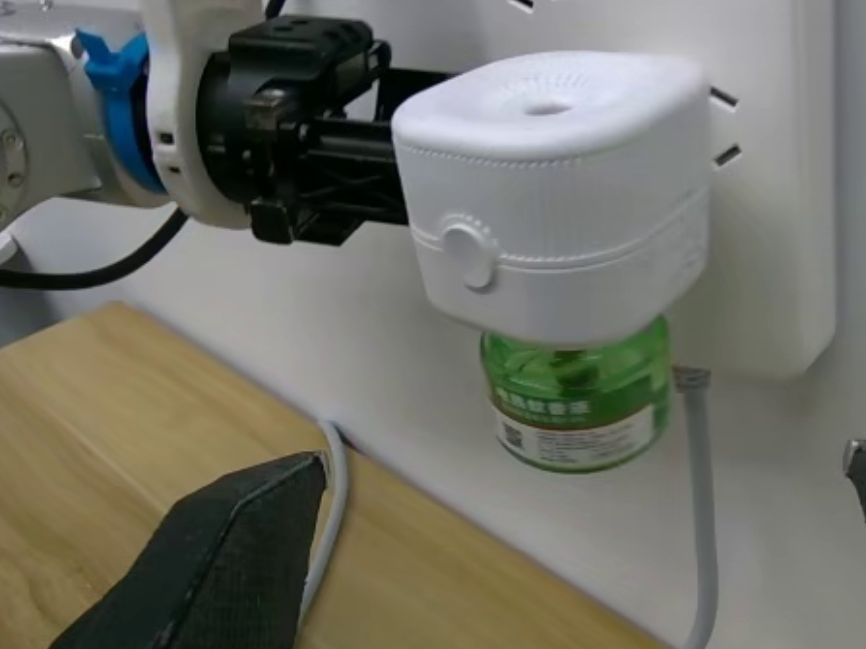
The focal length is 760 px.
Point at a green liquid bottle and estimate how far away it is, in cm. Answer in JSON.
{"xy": [574, 394], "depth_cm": 17.4}
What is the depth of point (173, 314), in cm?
64.8
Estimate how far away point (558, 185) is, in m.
0.137
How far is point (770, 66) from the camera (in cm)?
19.3
